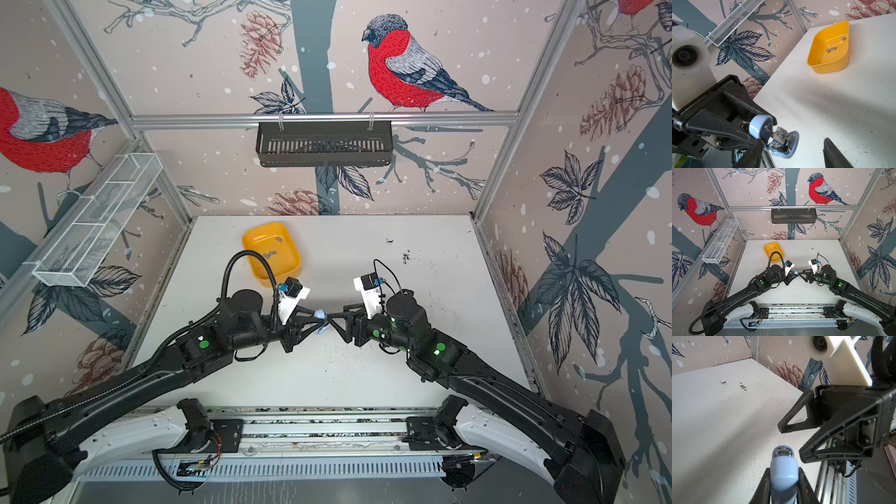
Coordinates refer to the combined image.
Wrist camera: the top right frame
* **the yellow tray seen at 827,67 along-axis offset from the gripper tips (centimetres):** 30.6
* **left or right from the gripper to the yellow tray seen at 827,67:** right
